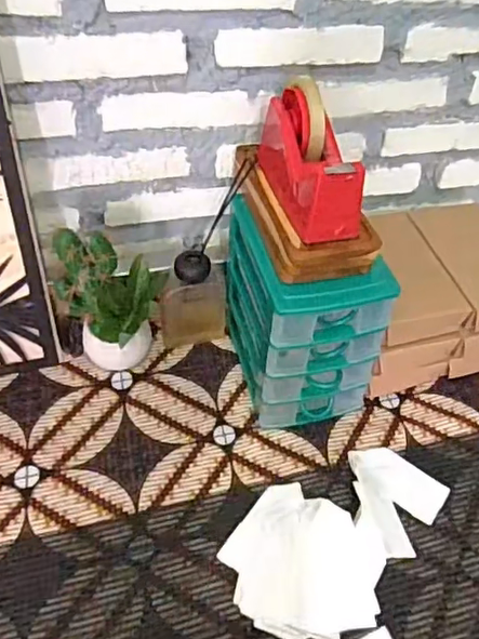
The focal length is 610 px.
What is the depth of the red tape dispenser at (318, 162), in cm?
61.4
